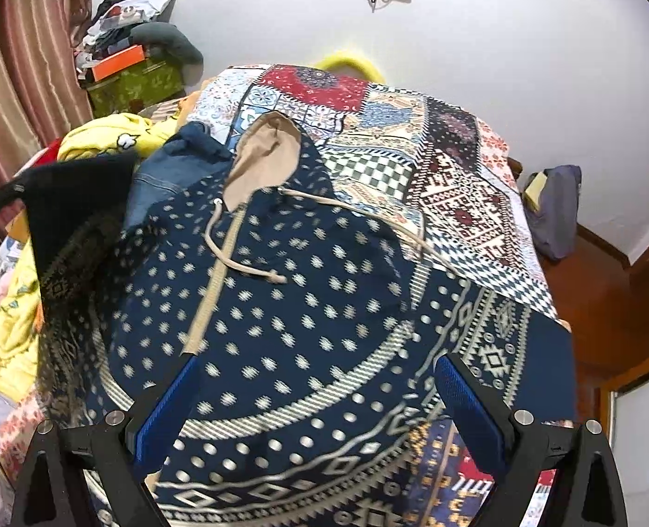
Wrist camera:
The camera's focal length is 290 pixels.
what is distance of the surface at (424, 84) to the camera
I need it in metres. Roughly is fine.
Approx. 1.07 m
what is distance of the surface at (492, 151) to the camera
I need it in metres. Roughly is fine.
Approx. 0.55 m
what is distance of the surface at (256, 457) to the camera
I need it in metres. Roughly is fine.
Approx. 0.18 m
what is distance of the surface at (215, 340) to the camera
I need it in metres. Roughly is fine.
Approx. 0.24 m
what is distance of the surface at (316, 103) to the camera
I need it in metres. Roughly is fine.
Approx. 0.56 m
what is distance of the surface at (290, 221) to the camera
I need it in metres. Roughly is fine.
Approx. 0.31 m
